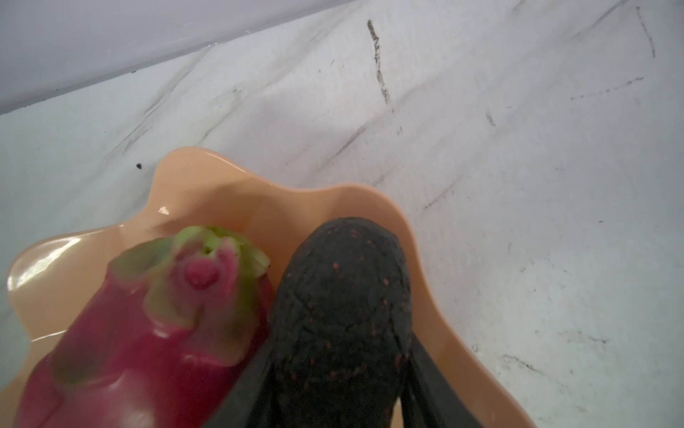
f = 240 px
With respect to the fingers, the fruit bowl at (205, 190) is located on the left.
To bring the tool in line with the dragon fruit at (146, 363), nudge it left.
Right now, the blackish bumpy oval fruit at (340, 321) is 37 millimeters from the gripper tips.
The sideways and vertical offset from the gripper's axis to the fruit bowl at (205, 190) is 69 millimeters left and 41 millimeters up.
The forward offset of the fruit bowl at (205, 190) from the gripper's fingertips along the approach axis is 52 millimeters.
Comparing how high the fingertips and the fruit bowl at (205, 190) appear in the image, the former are lower.
